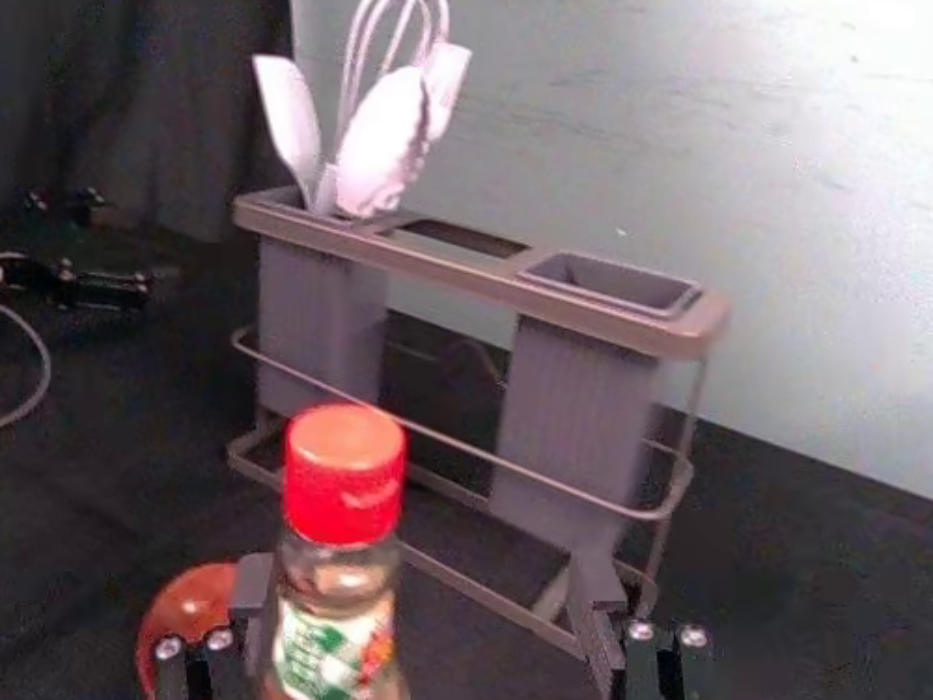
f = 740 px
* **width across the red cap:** 29 millimetres.
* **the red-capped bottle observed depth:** 198 millimetres.
